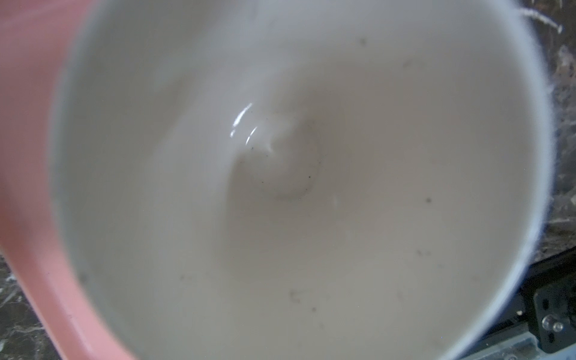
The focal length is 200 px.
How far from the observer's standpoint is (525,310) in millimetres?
197

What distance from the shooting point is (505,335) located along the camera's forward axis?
198 millimetres

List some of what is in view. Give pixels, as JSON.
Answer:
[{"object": "sixth mug", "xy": [280, 187]}]

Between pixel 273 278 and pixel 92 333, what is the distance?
19.2 cm

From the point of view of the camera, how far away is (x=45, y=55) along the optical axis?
142 millimetres

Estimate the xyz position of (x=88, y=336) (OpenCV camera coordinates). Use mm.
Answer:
(-163, 121, 167)

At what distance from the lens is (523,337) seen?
19.8 cm

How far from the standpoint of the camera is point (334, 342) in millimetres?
67

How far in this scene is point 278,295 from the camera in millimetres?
80

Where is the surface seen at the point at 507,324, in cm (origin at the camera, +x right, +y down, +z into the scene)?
(21.9, 13.3, 19.9)

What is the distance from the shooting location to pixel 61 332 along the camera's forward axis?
0.519 feet

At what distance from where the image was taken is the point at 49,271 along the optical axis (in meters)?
0.158
